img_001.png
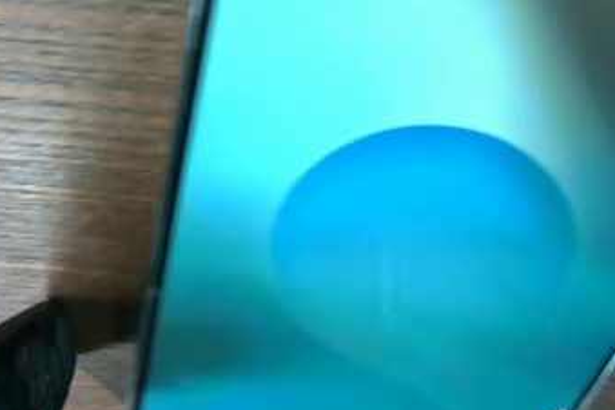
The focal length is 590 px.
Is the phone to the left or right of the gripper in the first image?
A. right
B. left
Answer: A
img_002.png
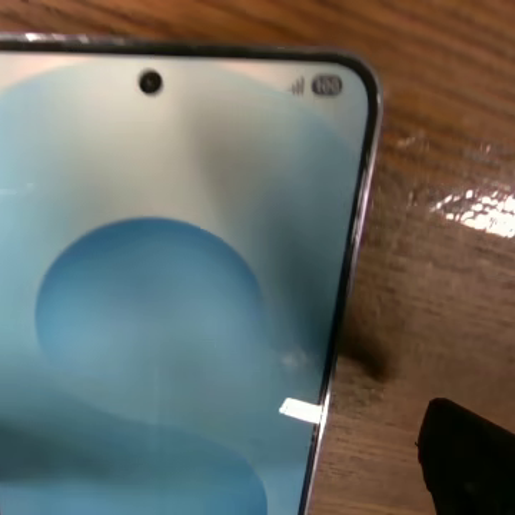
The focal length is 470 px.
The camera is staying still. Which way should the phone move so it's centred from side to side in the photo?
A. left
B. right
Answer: B
